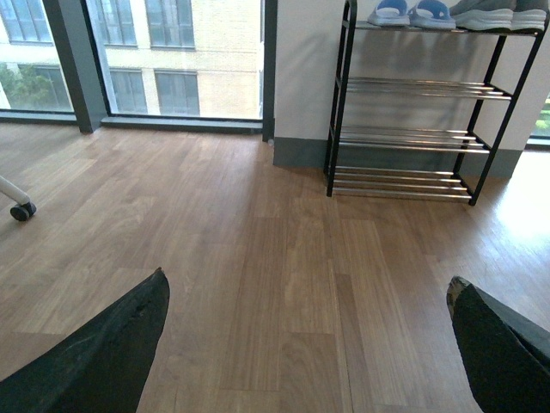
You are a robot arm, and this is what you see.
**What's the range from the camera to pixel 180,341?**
Approx. 26.1 inches

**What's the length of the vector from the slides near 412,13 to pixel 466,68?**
Approx. 13.6 inches

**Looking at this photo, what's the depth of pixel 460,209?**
Approx. 42.6 inches

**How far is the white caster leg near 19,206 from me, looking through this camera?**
Approx. 40.9 inches

